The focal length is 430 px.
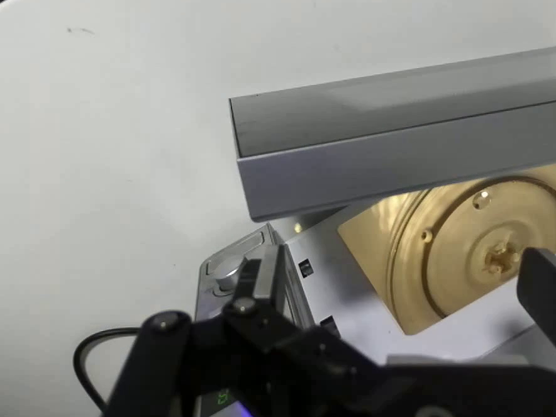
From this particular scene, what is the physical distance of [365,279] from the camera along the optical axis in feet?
1.030

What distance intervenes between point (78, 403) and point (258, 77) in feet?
1.289

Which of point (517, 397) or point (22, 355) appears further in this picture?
point (22, 355)

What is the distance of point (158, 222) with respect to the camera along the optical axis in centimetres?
42.9

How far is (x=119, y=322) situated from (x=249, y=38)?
31.0 cm

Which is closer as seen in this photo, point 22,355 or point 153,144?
point 153,144

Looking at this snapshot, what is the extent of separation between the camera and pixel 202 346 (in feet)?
0.367

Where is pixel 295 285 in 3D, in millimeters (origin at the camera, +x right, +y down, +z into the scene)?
(16, 64, 361)

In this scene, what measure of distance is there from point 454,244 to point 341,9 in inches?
9.98

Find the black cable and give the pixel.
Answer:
(79, 359)

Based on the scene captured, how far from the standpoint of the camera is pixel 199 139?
16.06 inches

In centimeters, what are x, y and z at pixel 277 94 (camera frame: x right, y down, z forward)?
(0.0, -10.0, 37.9)

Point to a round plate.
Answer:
[495, 246]

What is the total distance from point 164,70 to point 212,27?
0.055 m

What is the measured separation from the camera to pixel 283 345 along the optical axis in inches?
3.67

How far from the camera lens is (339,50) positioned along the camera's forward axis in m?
0.397

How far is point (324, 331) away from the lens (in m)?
0.097

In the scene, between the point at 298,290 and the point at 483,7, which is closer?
the point at 298,290

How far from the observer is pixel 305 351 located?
3.55 inches
